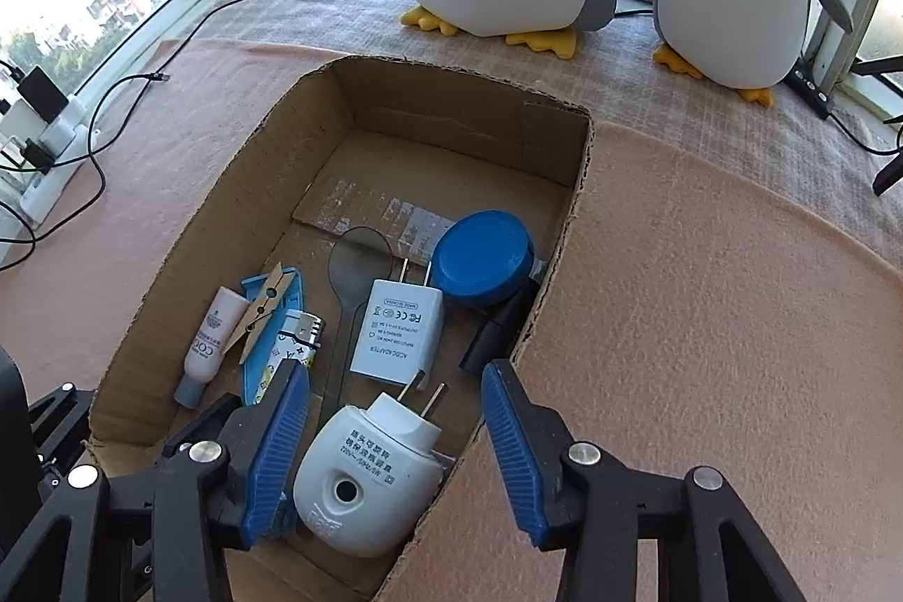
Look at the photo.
Tell me how far into the scene the blue lid at (483,259) sits, measured from the camera. Answer in inches.
=> That's 7.7 inches.
how wide would u say the blue lid at (483,259) is
Answer in inches.
=> Something like 2.0 inches.
How far apart, point to point, are the blue lid at (483,259) and the cardboard box at (401,148)? Answer in inches.
=> Close to 4.2 inches.
distance from camera to the cardboard box at (401,148)? Answer in inches.
=> Roughly 10.6 inches from the viewpoint.
